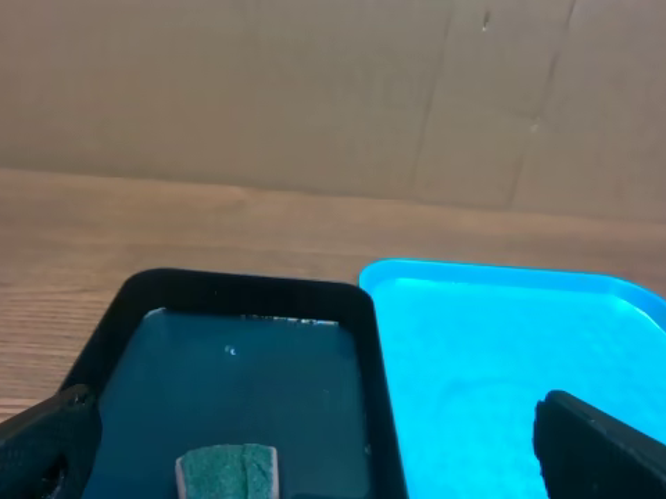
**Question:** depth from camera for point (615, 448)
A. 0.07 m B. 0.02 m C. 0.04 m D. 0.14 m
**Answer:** A. 0.07 m

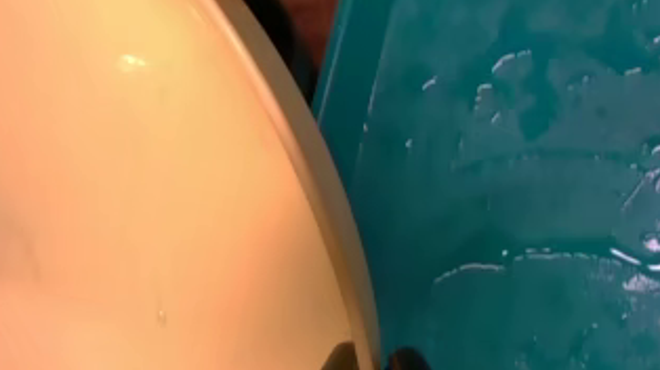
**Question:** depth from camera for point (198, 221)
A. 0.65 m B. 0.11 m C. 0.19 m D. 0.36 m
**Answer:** B. 0.11 m

